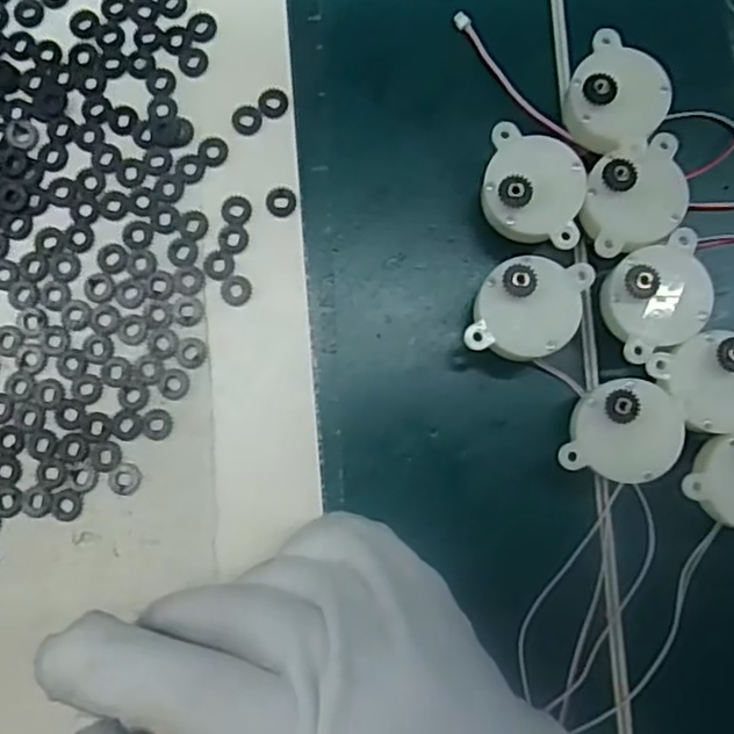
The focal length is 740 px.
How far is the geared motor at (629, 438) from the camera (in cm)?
23.7
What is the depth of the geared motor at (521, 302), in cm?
24.2
